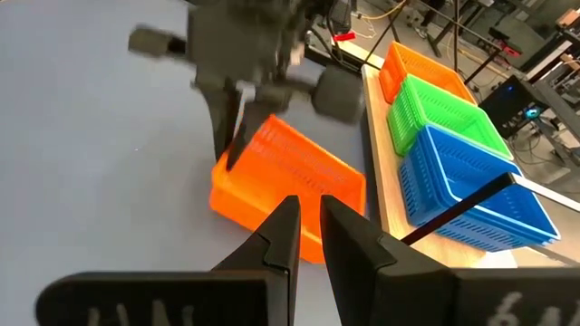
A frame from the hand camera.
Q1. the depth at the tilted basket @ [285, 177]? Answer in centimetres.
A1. Maybe 32.6 centimeters.

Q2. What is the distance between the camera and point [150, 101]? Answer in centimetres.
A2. Approximately 35.0 centimeters.

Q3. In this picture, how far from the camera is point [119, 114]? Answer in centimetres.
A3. 32.0 centimeters.

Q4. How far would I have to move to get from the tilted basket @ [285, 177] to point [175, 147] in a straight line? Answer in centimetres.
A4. Just about 12.4 centimeters.

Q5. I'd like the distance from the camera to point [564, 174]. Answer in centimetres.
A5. Its depth is about 282.4 centimeters.

